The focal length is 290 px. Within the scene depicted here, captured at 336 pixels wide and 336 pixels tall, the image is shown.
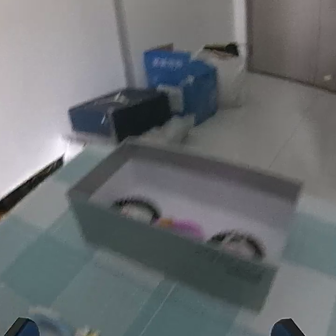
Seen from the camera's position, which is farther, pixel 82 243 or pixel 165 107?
pixel 165 107

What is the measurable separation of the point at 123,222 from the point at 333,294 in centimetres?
18.8

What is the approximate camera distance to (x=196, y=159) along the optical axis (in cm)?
27.4

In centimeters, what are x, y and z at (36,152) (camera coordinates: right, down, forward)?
(-51.5, -8.1, 105.9)

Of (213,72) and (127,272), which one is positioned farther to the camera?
(213,72)

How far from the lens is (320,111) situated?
65.46 inches

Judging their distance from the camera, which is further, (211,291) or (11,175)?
(11,175)

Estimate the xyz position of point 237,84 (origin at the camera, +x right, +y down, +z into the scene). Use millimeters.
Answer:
(389, -492, 1563)

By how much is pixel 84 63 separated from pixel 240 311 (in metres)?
1.177

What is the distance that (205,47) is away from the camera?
59.23 inches

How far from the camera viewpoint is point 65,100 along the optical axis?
111.7cm

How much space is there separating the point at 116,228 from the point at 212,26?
2065 millimetres

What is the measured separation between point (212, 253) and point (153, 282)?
0.243ft

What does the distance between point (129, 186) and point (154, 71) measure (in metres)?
1.215

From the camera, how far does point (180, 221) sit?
269 millimetres

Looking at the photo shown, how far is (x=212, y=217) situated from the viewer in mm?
283

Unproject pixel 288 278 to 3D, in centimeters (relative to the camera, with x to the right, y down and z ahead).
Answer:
(10.6, 9.0, 21.8)

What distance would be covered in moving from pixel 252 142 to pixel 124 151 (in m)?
1.098

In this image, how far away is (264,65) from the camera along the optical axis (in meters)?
2.323

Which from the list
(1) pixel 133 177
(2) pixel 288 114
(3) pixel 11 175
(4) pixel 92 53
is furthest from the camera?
(2) pixel 288 114

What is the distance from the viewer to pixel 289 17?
196.7 centimetres

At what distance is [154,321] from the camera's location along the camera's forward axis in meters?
0.197

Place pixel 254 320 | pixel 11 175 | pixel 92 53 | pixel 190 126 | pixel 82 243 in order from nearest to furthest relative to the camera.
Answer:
pixel 254 320 < pixel 82 243 < pixel 11 175 < pixel 92 53 < pixel 190 126
